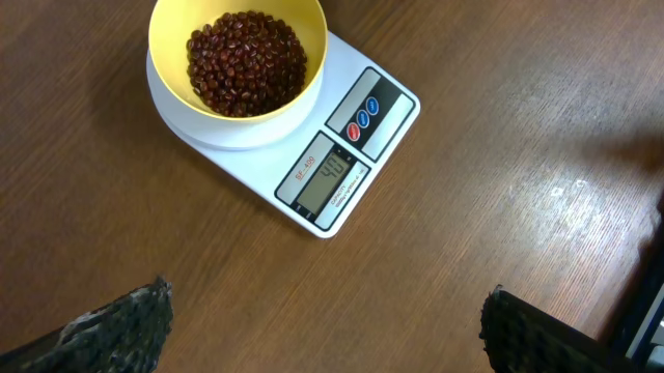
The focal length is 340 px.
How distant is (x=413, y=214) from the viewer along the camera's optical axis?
1.001 feet

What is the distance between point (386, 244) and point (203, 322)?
0.556 ft

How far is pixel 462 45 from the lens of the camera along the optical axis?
330 millimetres

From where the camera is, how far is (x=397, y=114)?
298 mm

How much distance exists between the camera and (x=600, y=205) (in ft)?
1.044

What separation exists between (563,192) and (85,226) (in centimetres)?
43.3

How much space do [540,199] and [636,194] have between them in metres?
0.099

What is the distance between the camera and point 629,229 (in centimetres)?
31.7

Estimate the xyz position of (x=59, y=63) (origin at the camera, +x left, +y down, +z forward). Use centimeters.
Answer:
(24.7, -11.2, 30.2)

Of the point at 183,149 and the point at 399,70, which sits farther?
the point at 399,70

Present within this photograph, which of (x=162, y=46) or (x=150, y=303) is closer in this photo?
(x=150, y=303)

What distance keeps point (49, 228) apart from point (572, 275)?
0.465 metres

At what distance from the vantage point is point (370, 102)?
295 millimetres

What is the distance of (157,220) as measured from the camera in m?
0.290

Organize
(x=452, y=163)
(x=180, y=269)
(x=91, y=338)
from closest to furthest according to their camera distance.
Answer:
(x=91, y=338) → (x=180, y=269) → (x=452, y=163)

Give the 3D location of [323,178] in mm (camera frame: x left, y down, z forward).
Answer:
(8, -7, 285)

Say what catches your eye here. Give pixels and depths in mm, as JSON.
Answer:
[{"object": "bowl", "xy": [238, 63], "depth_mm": 257}, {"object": "scale", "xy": [342, 155], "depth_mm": 288}]

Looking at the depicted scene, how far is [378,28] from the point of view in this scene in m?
0.326
